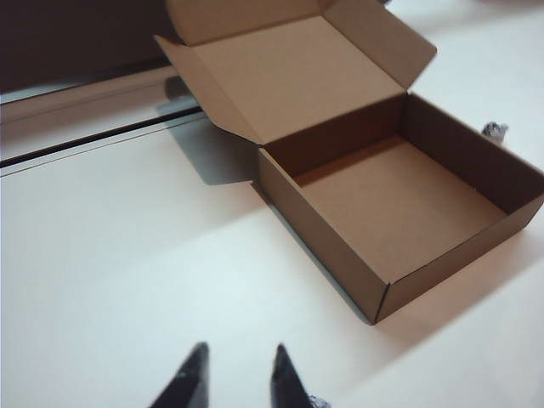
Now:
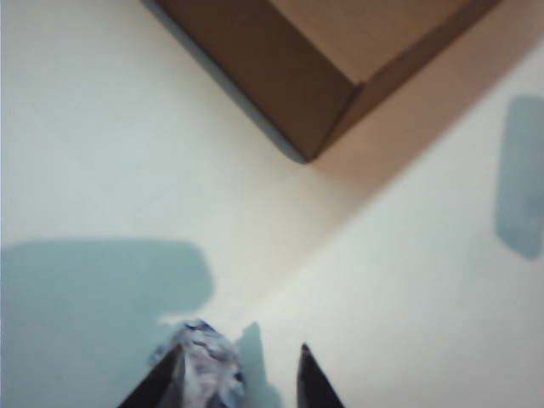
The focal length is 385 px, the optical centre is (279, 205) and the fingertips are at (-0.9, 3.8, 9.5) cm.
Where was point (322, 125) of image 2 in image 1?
[376, 302]
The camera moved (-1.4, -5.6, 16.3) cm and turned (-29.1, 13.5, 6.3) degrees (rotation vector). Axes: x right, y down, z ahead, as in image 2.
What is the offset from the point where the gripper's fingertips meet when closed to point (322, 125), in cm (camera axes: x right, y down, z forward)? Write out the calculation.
Match in image 1: (376, 302)
Lens distortion: small
Corrected for the turn = (376, 302) rotated by (29.1, -13.5, -6.3) degrees = (281, 96)
Disparity in x = 281 − 322 = -41 px
Pixels from centre = 281 − 279 = 2 px
Depth = (focal length × move right − pixels from centre × move ahead) / disparity = (385 × (-1.4) − 2 × 16.3) / (-41) = (-539 − 32.6) / (-41) = -571.6 / (-41) = 13.9 cm
Right of the camera = (x − centre x) × depth / focal length = (322 − 279) × 13.9 / 385 = 1.6 cm
Down from the camera = (y − centre y) × depth / focal length = (125 − 205) × 13.9 / 385 = -2.9 cm
From the fingertips = (right, down, depth) − fingertips = (1.6, -2.9, 13.9) − (-0.9, 3.8, 9.5) = (2.5, -6.7, 4.4) cm
Is that point where the fingertips would close? no
